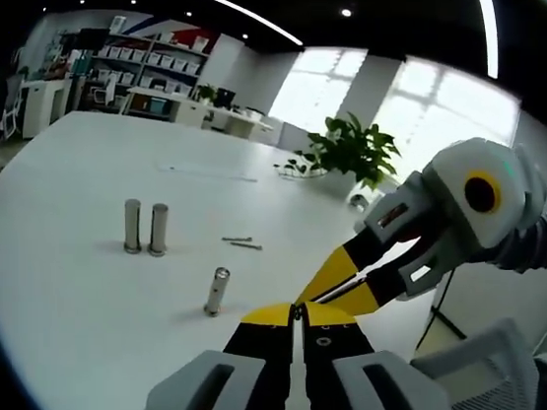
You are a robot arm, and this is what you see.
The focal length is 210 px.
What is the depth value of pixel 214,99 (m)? 3.04 m
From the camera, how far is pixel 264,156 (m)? 0.98 m
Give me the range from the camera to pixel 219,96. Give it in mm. 3283 mm
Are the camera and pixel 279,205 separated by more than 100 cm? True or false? false
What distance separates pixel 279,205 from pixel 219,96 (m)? 3.52 m
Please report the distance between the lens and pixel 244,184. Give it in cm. 56 cm
